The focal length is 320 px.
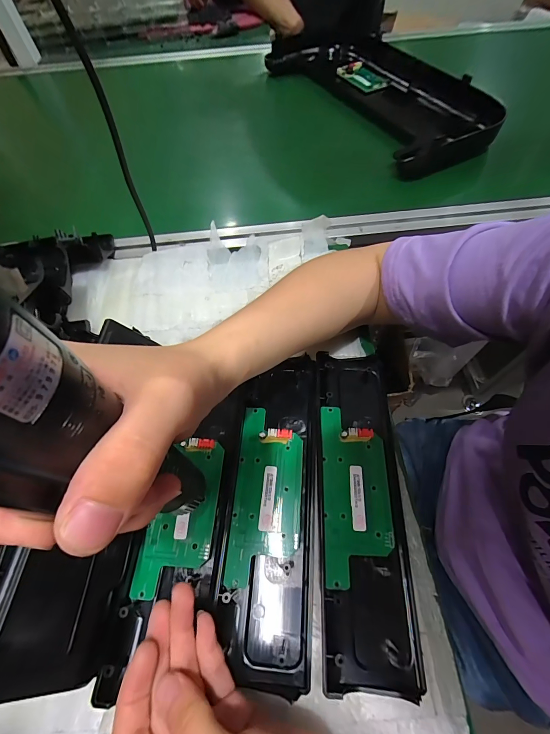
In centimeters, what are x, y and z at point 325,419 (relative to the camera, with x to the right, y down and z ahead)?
(4.6, 4.8, 29.3)

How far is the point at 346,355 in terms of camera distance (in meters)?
0.34

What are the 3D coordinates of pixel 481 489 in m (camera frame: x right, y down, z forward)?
(0.229, 0.136, 0.356)

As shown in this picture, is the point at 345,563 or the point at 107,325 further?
the point at 107,325

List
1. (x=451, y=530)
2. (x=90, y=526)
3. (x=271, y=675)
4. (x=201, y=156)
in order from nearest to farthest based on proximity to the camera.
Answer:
(x=90, y=526) → (x=271, y=675) → (x=451, y=530) → (x=201, y=156)

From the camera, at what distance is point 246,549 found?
0.24 metres

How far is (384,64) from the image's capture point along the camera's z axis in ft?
2.04

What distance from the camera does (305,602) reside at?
9.24 inches

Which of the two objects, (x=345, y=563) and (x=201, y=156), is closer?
(x=345, y=563)

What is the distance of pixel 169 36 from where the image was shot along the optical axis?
2.557 ft

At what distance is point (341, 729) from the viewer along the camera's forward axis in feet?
0.67

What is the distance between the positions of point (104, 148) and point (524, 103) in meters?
1.18

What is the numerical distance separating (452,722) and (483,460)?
24.1cm

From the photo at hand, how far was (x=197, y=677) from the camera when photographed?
0.18 metres

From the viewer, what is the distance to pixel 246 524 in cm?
25.3

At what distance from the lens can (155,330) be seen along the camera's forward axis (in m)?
0.36

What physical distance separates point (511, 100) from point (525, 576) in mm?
1116

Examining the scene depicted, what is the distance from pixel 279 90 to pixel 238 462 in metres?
0.76

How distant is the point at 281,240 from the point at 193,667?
1.365ft

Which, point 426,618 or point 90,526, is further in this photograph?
point 426,618

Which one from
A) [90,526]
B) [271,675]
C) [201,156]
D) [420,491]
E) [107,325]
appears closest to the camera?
[90,526]

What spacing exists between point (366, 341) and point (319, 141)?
0.46m

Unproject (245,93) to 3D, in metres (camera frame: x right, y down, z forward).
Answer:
(-0.064, -0.582, 0.681)
